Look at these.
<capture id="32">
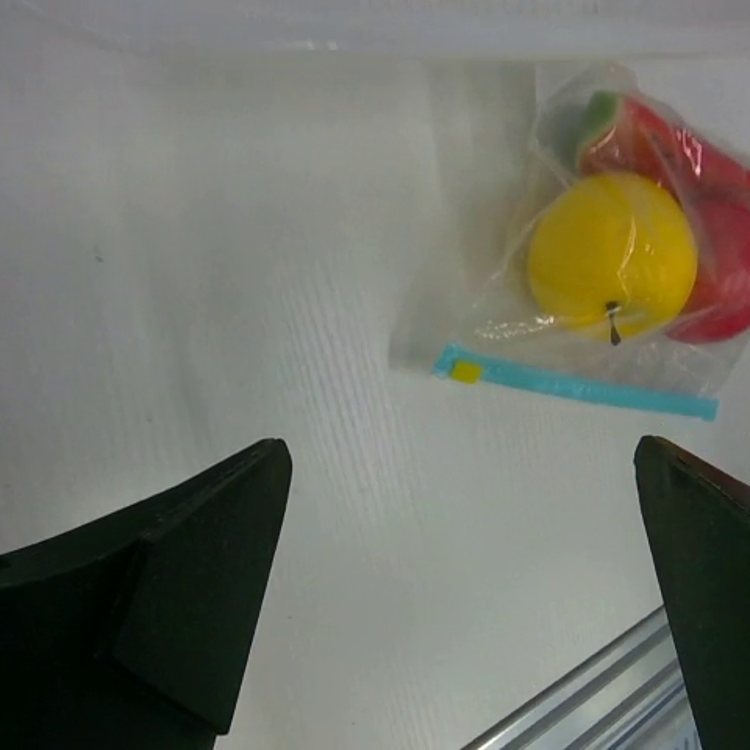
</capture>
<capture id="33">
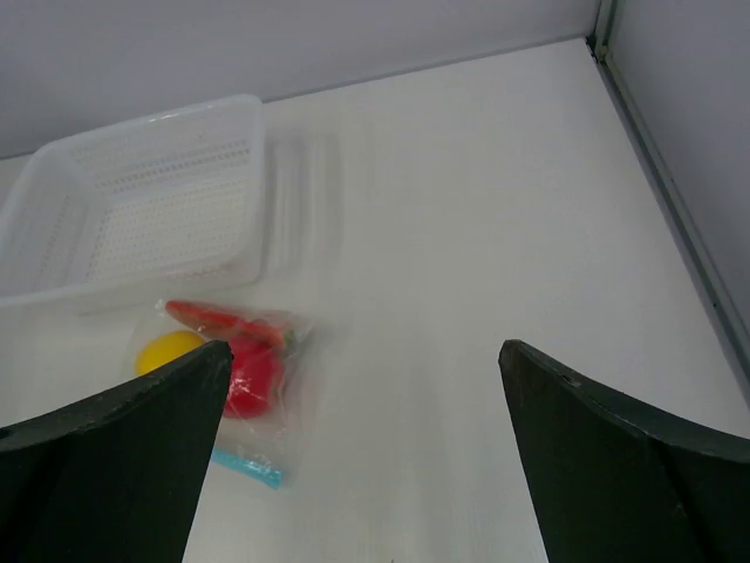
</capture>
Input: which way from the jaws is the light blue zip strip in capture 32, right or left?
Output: right
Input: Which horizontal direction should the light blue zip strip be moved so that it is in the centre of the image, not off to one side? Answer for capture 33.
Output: right
